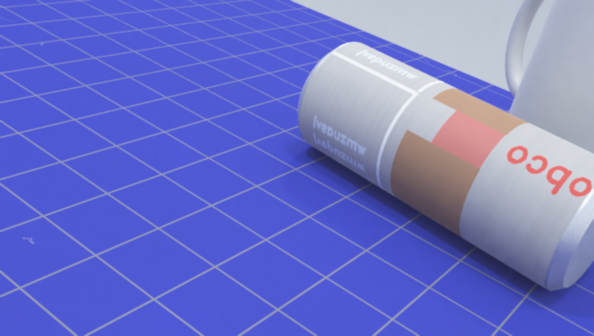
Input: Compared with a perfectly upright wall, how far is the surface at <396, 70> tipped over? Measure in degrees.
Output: Roughly 78°
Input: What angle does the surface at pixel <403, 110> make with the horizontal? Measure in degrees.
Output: Roughly 51°
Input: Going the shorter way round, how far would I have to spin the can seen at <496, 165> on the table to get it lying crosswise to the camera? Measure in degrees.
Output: Roughly 43°
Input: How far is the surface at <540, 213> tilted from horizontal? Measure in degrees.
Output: Roughly 71°
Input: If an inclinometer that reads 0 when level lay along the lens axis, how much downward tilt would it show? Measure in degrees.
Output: Roughly 27°
